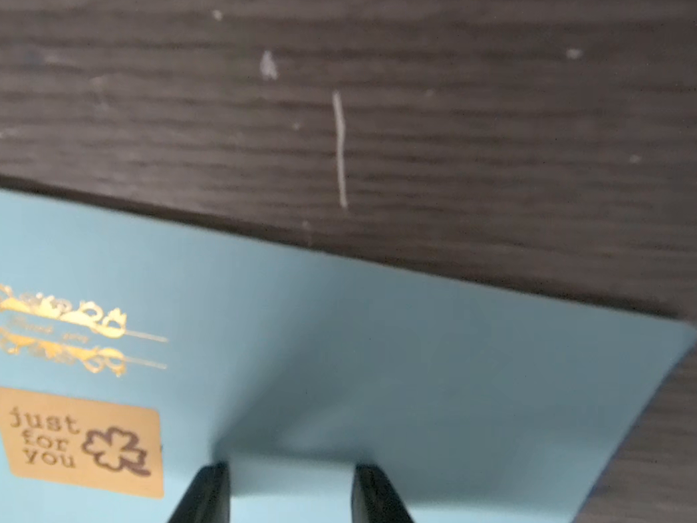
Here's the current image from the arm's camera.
Prompt: Which way, up or down in the wrist camera picture, should the jaws move so they point straight at the light blue envelope?
Response: Go up.

